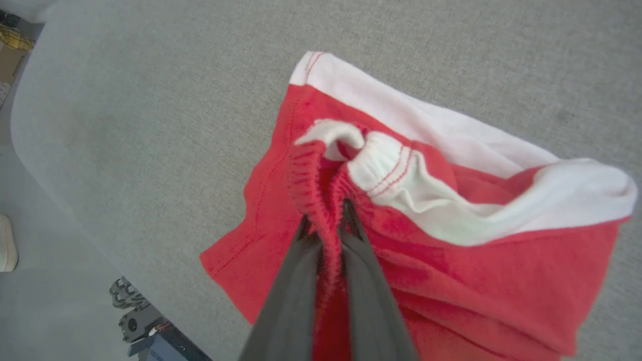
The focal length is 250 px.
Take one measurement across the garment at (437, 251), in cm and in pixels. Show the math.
Physical span ≈ 19.1 cm
Edges: (250, 177), (588, 312)
Apparent span = √((588 − 250)² + (312 − 177)²) = 364 px
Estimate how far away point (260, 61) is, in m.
0.184
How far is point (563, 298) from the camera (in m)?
0.108
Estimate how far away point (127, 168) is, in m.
0.218
